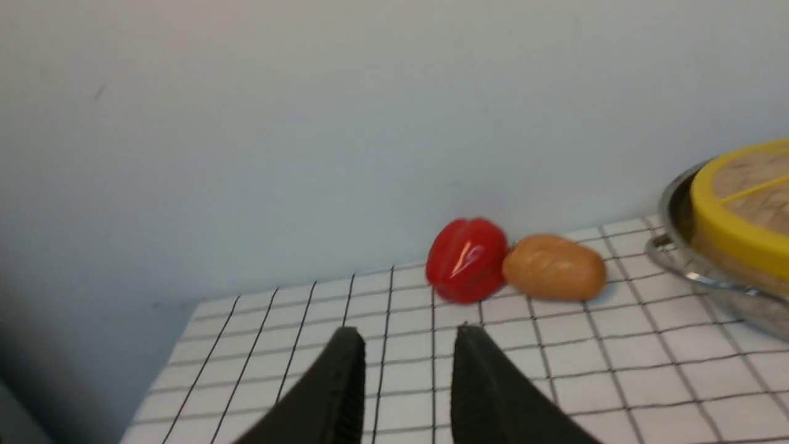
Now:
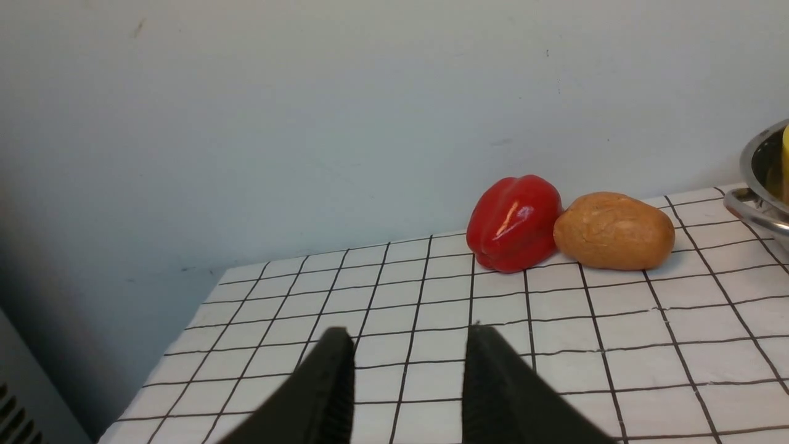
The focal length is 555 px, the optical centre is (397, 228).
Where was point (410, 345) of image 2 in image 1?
[381, 378]
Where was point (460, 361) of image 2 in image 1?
[427, 391]
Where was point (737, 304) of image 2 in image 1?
[662, 333]
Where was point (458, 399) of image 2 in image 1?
[428, 426]
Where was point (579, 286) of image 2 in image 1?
[528, 316]
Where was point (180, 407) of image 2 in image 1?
[170, 442]
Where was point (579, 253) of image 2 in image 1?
[526, 287]
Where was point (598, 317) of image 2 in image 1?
[545, 346]
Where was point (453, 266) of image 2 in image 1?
[414, 299]
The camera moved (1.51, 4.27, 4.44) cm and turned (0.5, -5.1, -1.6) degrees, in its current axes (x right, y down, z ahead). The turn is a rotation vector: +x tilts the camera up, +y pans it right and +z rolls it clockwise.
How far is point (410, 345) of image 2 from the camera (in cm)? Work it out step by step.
In image 1: (381, 378)
Lens distortion: small
With the camera's turn undone = (381, 378) rotated by (-0.5, 5.1, 1.6) degrees = (426, 384)
Parallax in y = 384 - 345 = 39 px
Pixels from centre = 384 - 228 = 156 px
Depth = (focal length × move down - pixels from centre × move ahead) / parallax = (555 × 4.27 - 156 × 4.44) / 39 = (2369.85 - 692.64) / 39 = 1677.21 / 39 = 43.0 cm
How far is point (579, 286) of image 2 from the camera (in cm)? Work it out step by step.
In image 1: (528, 316)
Lens distortion: small
With the camera's turn undone = (528, 316) rotated by (-0.5, 5.1, 1.6) degrees = (579, 328)
Parallax in y = 328 - 286 = 42 px
Pixels from centre = 328 - 228 = 100 px
Depth = (focal length × move down - pixels from centre × move ahead) / parallax = (555 × 4.27 - 100 × 4.44) / 42 = (2369.85 - 444) / 42 = 1925.85 / 42 = 45.9 cm
